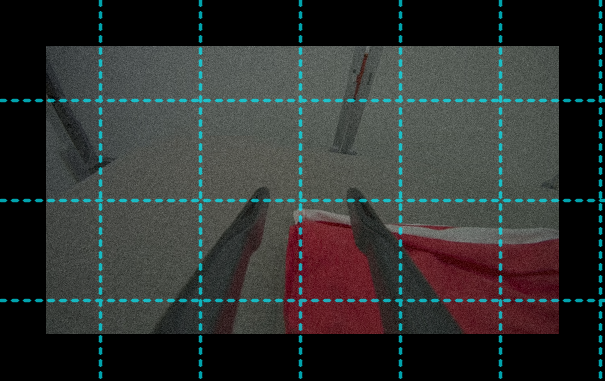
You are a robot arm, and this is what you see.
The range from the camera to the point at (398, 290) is 0.06 m.
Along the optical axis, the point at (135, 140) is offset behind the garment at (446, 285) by 0.58 m.
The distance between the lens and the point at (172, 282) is 0.17 m.
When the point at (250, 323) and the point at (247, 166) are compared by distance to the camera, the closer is the point at (250, 323).
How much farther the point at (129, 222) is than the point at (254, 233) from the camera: 0.13 m.
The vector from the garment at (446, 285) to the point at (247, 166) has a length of 0.30 m.
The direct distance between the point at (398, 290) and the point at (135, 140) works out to 1.00 m.
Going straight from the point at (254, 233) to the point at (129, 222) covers 0.22 m.
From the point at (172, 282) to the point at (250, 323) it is 0.08 m.
